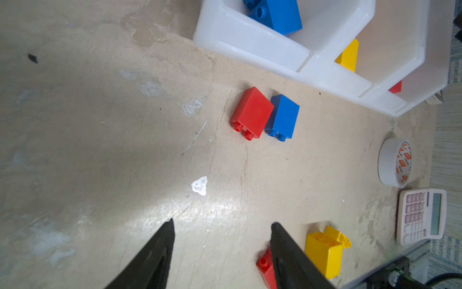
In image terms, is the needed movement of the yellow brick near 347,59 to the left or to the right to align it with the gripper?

Left.

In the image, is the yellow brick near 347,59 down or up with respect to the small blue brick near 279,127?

Up.

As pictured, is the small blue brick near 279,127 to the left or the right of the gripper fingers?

Right.

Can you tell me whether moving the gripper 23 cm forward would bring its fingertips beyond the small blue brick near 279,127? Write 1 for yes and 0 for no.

1

